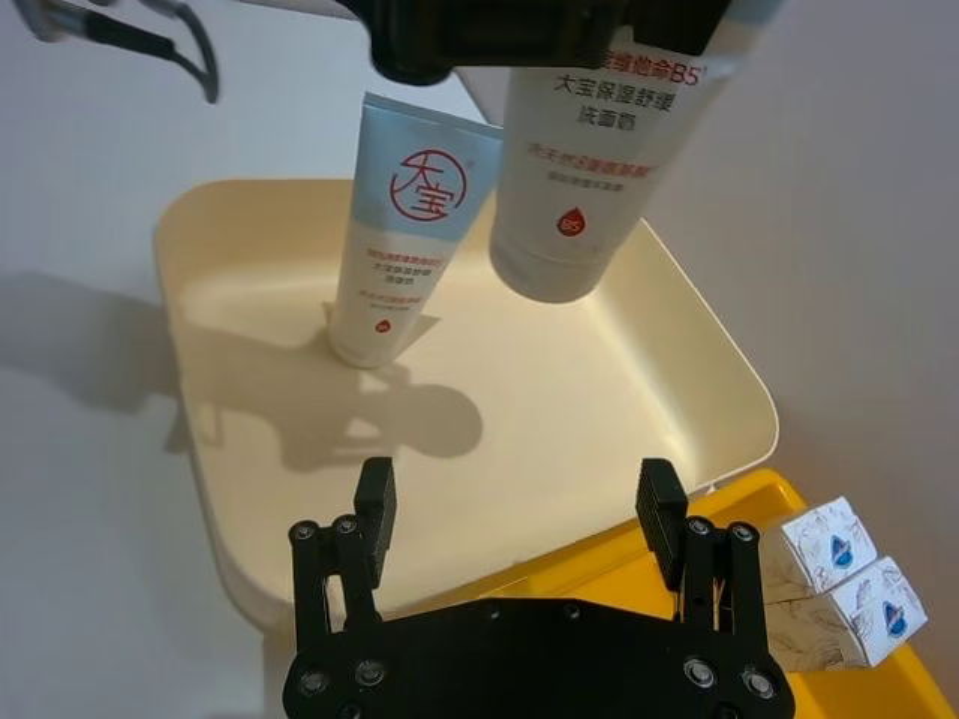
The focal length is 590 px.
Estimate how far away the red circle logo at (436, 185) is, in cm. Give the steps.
True span ~ 3.8 cm
Endpoints: (390, 185), (466, 185)
Apparent span = 466 - 390 = 76 px
Distance from the camera = focal length * true span / apparent span = 590 * 3.8 / 76 = 29.5 cm
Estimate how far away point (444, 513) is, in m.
0.347
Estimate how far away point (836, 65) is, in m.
0.335
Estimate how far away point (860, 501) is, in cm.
35.8
